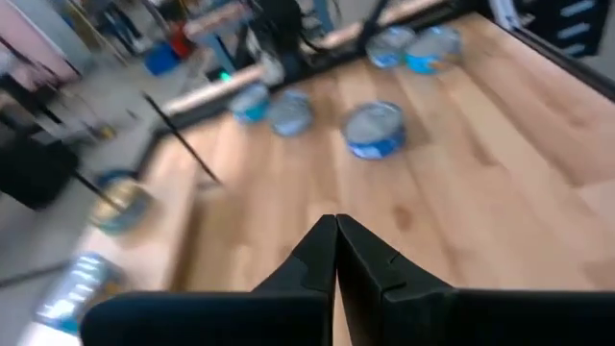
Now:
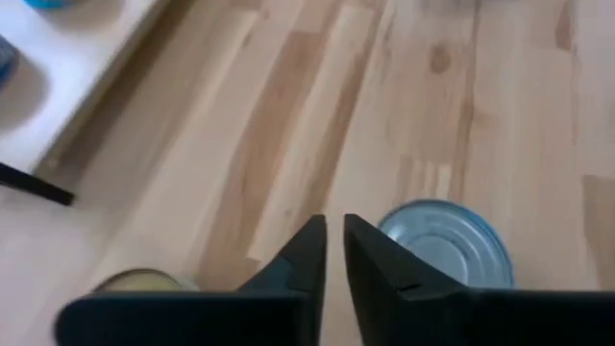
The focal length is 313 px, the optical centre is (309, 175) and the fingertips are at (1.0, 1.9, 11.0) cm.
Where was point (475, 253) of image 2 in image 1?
out of view
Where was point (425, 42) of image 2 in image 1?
[384, 208]
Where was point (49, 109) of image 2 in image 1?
out of view
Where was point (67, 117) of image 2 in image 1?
out of view
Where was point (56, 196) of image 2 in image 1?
out of view
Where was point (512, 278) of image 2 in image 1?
out of view
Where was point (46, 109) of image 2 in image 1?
out of view
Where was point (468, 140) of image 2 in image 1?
[463, 277]
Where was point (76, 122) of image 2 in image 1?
out of view
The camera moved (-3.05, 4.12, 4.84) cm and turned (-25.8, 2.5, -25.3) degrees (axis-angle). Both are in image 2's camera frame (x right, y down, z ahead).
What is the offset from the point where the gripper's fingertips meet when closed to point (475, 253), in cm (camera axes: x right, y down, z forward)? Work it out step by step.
Match in image 1: out of view, so can't triangulate
Estimated depth: about 18.3 cm
Right of the camera = (x - centre x) * depth / focal length = (475 - 309) * 18.3 / 313 = 9.7 cm
Down from the camera = (y - centre y) * depth / focal length = (253 - 175) * 18.3 / 313 = 4.6 cm
Offset = (right, down, depth) - fingertips = (9.7, 4.6, 18.3) - (1.0, 1.9, 11.0) = (8.7, 2.7, 7.3) cm
Would closing now pinch that exact spot? no
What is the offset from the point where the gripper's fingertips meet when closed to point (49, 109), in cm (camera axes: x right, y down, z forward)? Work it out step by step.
Match in image 1: out of view, so can't triangulate
Estimated depth: about 24.2 cm
Right of the camera: about -20.4 cm
Down from the camera: about -5.3 cm
Offset = (right, down, depth) - fingertips = (-20.4, -5.3, 24.2) - (1.0, 1.9, 11.0) = (-21.4, -7.2, 13.2) cm
Would closing now pinch that exact spot? no
